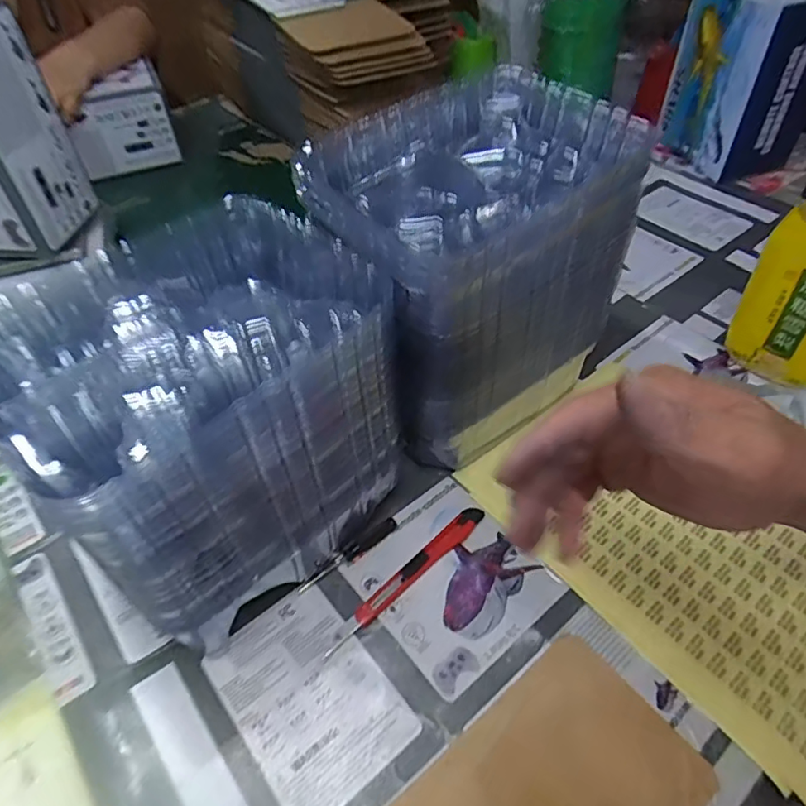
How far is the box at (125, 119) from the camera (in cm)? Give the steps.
Edges: (108, 75), (136, 172)
True size ≈ 15.4 cm
Size in pixels = √((136 − 108)² + (172 − 75)²) = 101 px
Focal length ≈ 570 px
Distance = focal length × true size / size in pixels = 570 × 15.4 / 101 = 86.9 cm
